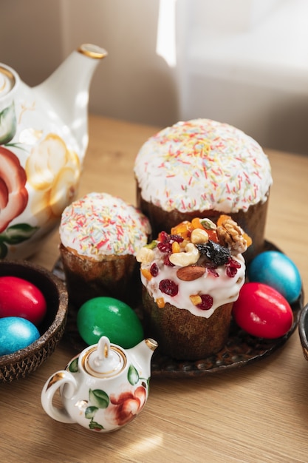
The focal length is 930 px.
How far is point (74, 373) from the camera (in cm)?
69.7
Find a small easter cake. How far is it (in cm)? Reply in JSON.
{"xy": [193, 285], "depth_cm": 72.5}
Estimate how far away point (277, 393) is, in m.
0.760
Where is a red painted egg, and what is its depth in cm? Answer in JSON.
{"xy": [262, 311], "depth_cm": 78.0}
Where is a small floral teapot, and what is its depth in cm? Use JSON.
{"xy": [101, 385], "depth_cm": 68.8}
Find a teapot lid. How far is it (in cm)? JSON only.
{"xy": [104, 359], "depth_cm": 69.6}
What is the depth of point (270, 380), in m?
0.772
